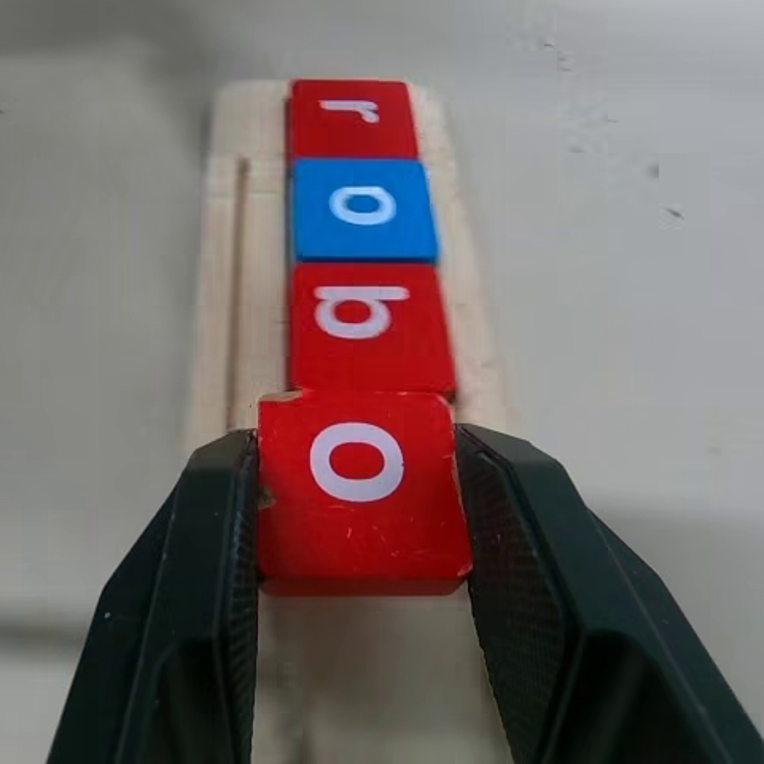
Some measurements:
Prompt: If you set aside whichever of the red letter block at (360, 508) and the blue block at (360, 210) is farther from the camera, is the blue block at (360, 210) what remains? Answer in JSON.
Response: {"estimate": "no"}

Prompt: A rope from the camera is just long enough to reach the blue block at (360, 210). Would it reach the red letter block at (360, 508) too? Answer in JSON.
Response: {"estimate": "yes"}

